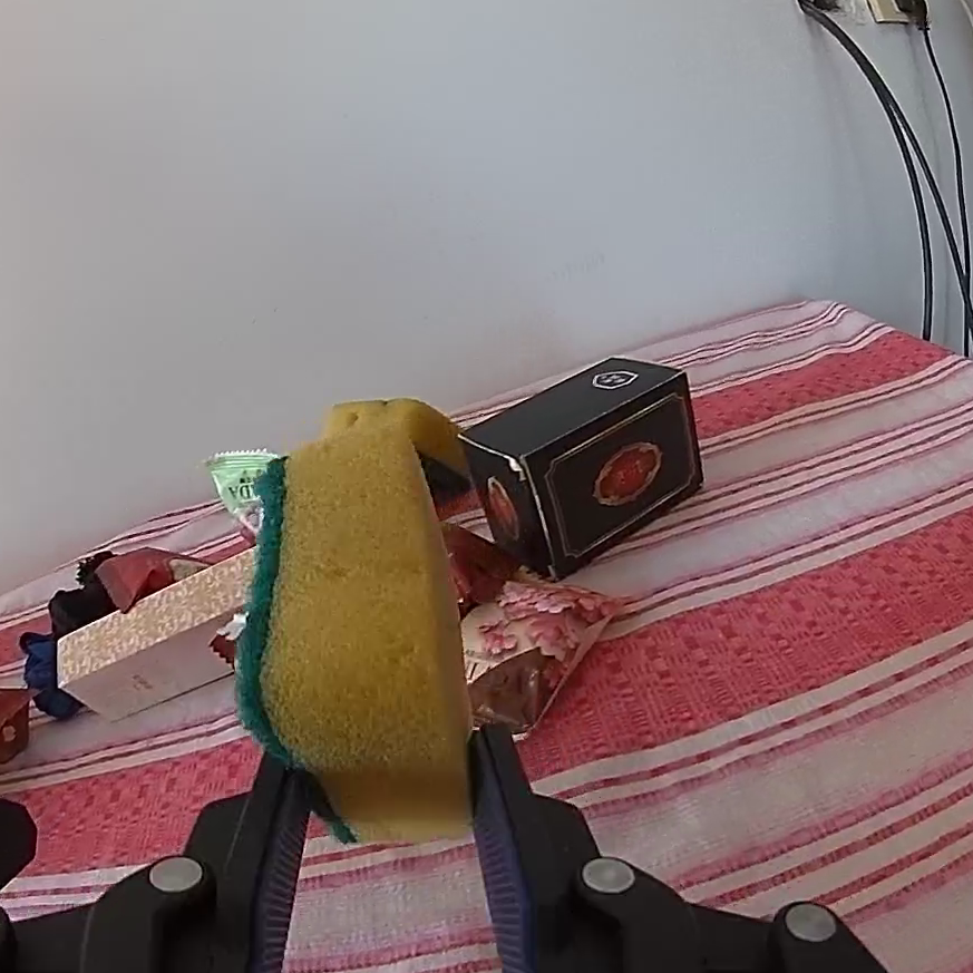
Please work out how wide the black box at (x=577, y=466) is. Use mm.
67 mm.
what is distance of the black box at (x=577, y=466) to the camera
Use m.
0.25 m.
